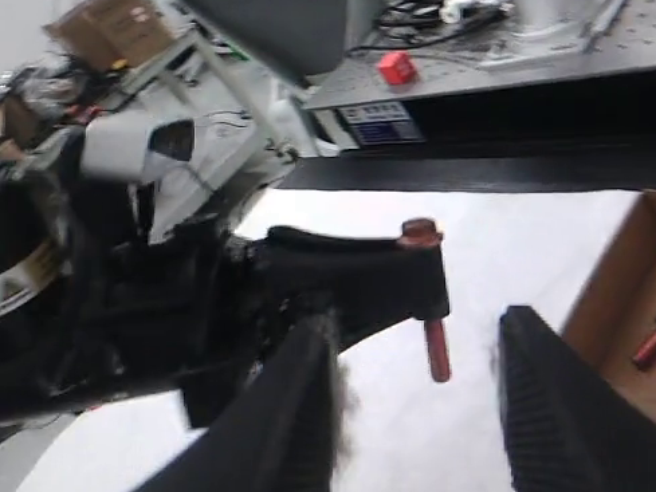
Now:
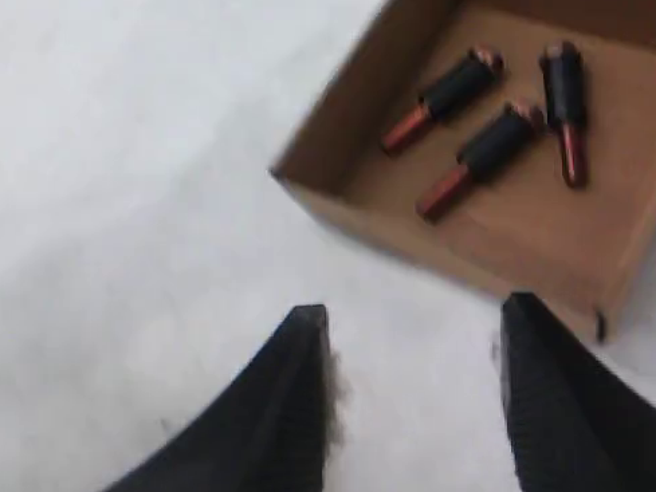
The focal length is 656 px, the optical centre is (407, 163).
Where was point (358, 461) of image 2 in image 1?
hidden
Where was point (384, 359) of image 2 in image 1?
hidden
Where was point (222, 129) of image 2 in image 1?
hidden
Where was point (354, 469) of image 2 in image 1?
hidden
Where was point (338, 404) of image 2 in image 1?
hidden
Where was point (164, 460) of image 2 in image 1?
on the gripper
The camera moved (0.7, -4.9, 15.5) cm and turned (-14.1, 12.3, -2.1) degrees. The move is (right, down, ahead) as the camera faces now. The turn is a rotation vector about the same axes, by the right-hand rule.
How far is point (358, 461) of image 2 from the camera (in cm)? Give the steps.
In image 1: hidden, so can't triangulate
Estimated depth ≈ 29.6 cm
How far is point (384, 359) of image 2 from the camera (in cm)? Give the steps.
In image 1: hidden, so can't triangulate
Estimated depth ≈ 32.1 cm
